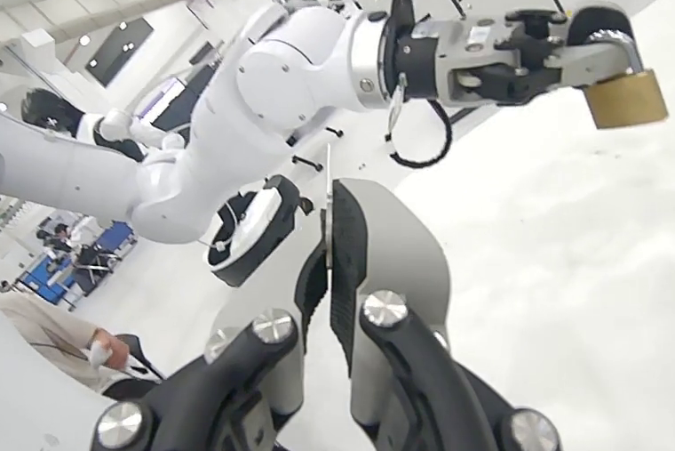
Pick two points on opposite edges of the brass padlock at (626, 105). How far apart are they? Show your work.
Actual size ≈ 3.2 cm
Edge pixels: (617, 78), (633, 127)
Size in the image = √((633 - 617)² + (127 - 78)²) = 52 px
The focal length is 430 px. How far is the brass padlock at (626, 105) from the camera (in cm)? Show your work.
Depth = focal length · actual size / size in the image = 430 · 3.2 / 52 = 26.5 cm
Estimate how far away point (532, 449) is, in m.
0.066
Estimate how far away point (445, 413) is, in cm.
6.8
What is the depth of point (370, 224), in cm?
10.3
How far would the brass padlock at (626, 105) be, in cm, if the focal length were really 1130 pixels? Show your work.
Depth = focal length · actual size / size in the image = 1130 · 3.2 / 52 = 69.5 cm
